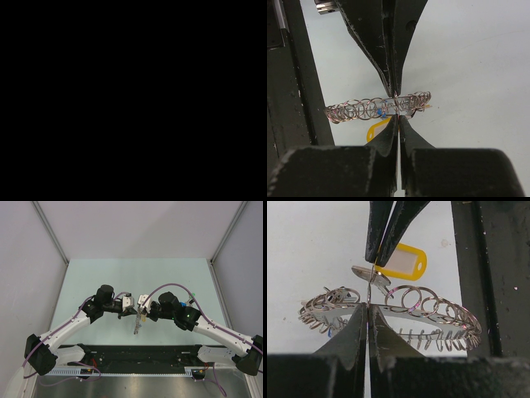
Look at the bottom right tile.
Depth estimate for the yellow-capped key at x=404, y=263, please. I'd say 173 millimetres.
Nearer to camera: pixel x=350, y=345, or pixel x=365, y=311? Pixel x=350, y=345, I think.
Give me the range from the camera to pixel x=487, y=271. 369 millimetres.
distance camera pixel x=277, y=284 It's roughly 363 millimetres from the lens.
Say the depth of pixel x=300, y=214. Looks like 393 millimetres.
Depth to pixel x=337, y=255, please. Somewhere near 375 millimetres.
